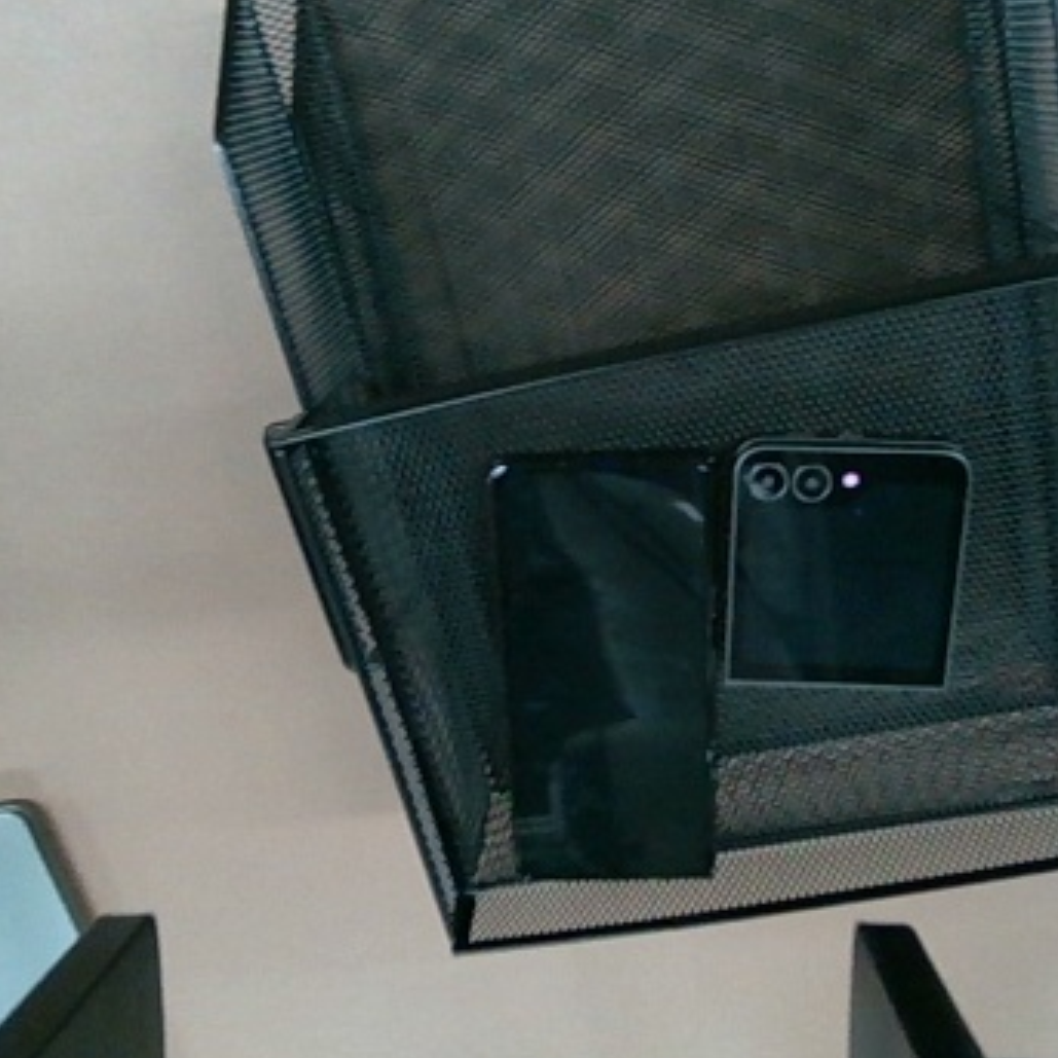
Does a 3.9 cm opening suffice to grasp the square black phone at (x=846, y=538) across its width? No.
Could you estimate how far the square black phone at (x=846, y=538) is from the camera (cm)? ~36.8 cm.
